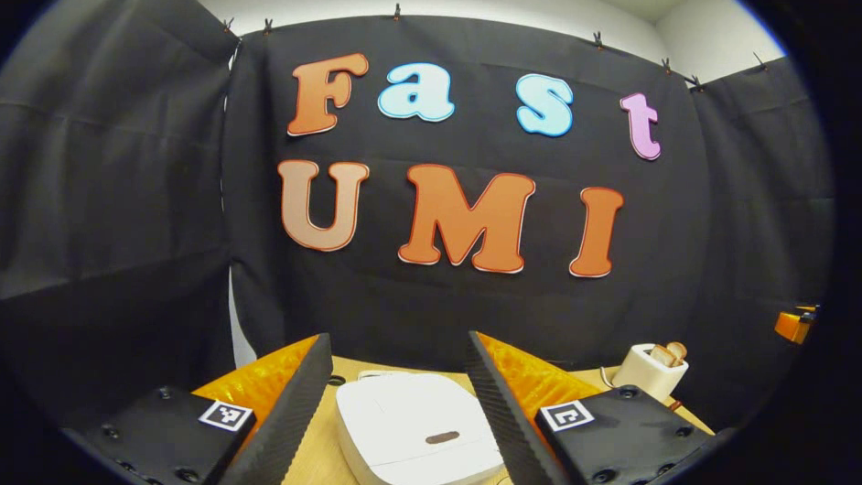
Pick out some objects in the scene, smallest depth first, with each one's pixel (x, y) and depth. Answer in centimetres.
black curtain: [634, 132], 69.6 cm
orange letter: [602, 204], 72.7 cm
blue letter: [546, 100], 74.6 cm
orange letter: [497, 215], 78.1 cm
blue letter: [427, 99], 81.2 cm
orange letter: [315, 88], 87.3 cm
orange letter: [296, 176], 91.0 cm

